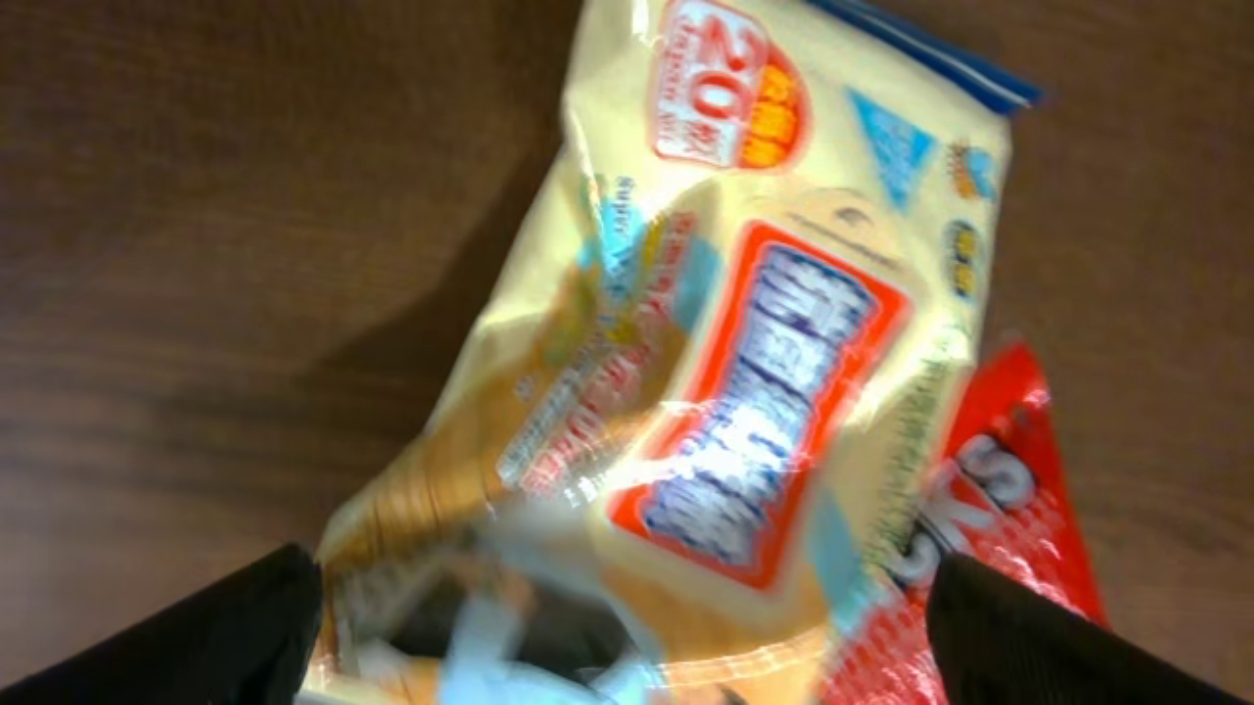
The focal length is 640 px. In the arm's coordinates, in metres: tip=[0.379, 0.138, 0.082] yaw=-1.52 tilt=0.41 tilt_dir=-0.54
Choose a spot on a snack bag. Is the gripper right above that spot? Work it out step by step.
Snack bag: at (651, 486)
Spot straight below the gripper: (571, 491)
Offset right in the picture ≈ 0.018 m
Offset up in the picture ≈ 0.000 m
Picture right, in the arm's axes = (cos(yaw), sin(yaw)) = (cos(-1.52), sin(-1.52)) = (0.051, -0.999)
Picture up, in the arm's axes = (-sin(yaw), cos(yaw)) = (0.999, 0.051)
Move = offset right * picture right + offset up * picture up = 0.018 * (0.051, -0.999) + 0.000 * (0.999, 0.051) = (0.001, -0.018) m
Target = tip + move = (0.379, 0.138) + (0.001, -0.018) = (0.380, 0.120) m
Distance to move = sqrt(0.001^2 + (-0.018)^2) = 0.018 m
Lined up (within 0.02 m)? 0.018 < 0.02, so yes
